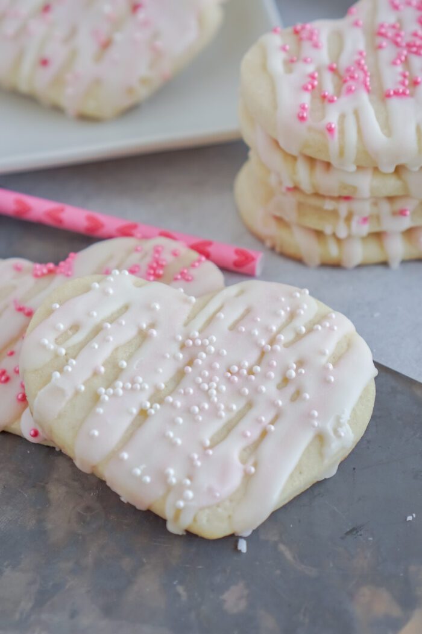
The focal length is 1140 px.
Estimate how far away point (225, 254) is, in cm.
28.9
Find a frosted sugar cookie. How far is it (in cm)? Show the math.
Location: (198, 395)
Edges: (23, 369), (368, 420)
Size in pixels = √((368 - 23)² + (420 - 369)²) = 349 px
Physical size ≈ 7.3 cm
Distance from the camera = focal length · physical size / size in pixels = 1140 · 7.3 / 349 = 23.8 cm
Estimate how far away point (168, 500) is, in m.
0.229
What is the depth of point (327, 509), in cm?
24.0
